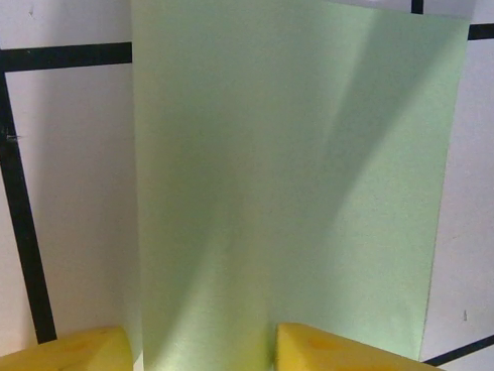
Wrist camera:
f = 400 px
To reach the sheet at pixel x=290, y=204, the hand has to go right.
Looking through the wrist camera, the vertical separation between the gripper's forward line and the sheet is 0.028 m up.
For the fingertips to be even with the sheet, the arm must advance 0.016 m.
